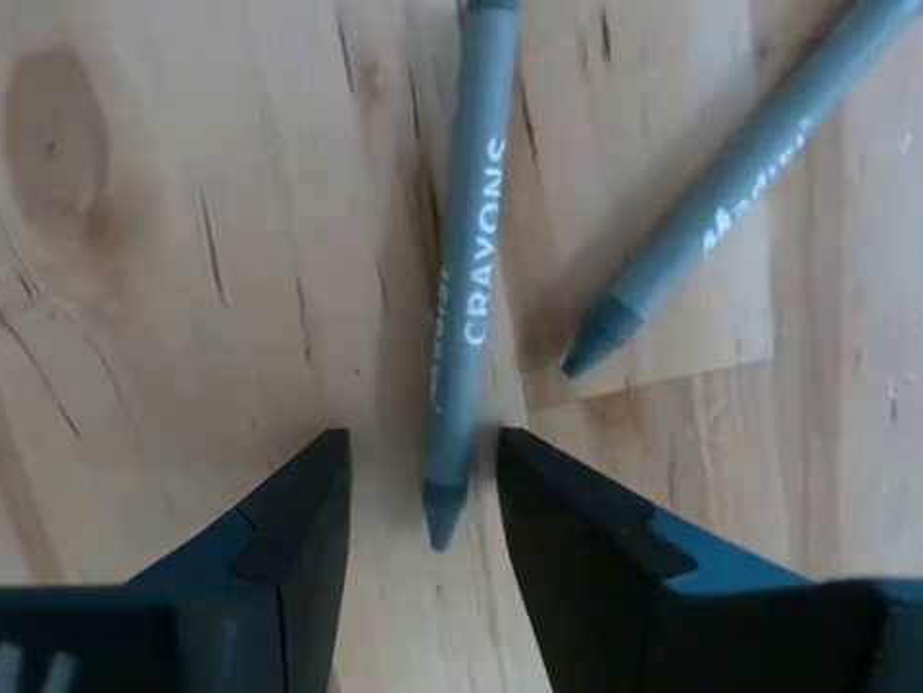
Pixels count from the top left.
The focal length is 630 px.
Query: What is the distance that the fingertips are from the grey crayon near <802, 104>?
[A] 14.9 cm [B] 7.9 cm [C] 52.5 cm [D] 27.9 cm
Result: [B] 7.9 cm
